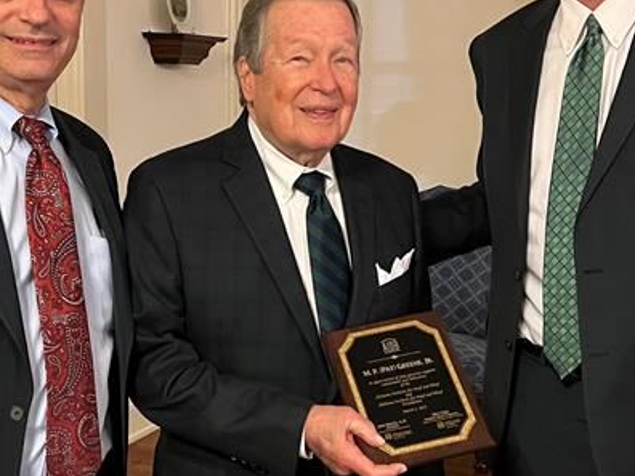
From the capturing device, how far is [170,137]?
195 inches

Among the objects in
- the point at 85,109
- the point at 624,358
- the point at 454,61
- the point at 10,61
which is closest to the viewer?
the point at 10,61

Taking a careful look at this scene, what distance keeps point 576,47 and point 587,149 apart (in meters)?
0.18

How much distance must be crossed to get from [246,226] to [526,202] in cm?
53

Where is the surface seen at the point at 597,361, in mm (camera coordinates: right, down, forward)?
(437, 194, 1683)

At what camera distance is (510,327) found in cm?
184

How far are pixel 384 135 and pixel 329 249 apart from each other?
3791mm

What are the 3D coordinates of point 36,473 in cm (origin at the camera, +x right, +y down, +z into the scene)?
(-38, 31, 139)

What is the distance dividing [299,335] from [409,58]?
3.85 metres

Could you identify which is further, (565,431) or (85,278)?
(565,431)

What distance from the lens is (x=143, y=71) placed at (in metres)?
4.70

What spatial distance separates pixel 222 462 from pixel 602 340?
622 millimetres

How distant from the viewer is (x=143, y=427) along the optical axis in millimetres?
4782

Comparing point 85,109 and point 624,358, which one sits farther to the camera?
point 85,109

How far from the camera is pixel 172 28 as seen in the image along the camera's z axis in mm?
4804

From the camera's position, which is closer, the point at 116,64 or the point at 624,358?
the point at 624,358

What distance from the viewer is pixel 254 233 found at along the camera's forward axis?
1.53m

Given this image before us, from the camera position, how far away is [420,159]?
527 centimetres

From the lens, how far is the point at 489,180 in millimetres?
1901

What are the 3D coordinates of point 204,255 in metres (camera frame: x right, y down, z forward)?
(-0.16, 0.03, 1.53)

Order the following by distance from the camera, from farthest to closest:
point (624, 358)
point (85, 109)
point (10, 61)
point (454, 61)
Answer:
point (454, 61)
point (85, 109)
point (624, 358)
point (10, 61)

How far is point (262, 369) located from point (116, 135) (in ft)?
10.3

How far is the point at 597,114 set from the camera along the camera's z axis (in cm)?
173
